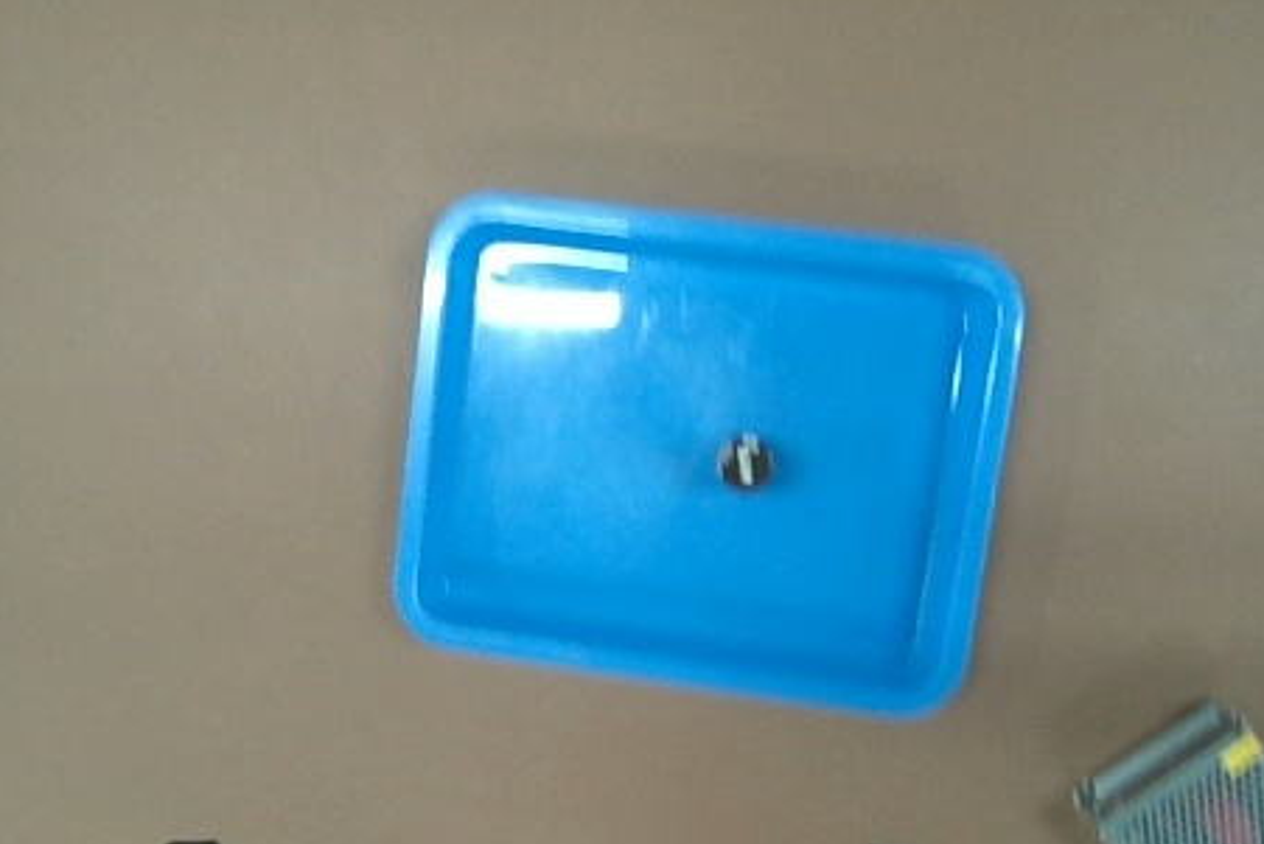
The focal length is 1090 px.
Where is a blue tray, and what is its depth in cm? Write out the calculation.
Pixel: (612, 351)
Endpoints: (414, 421), (996, 488)
Apparent size = sqrt((996 - 414)^2 + (488 - 421)^2) = 586 px
Actual size: about 33.3 cm
Distance = focal length * actual size / apparent size = 1090 * 33.3 / 586 = 61.9 cm
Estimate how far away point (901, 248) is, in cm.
58.8
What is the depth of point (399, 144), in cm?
64.0
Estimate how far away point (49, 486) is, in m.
0.68
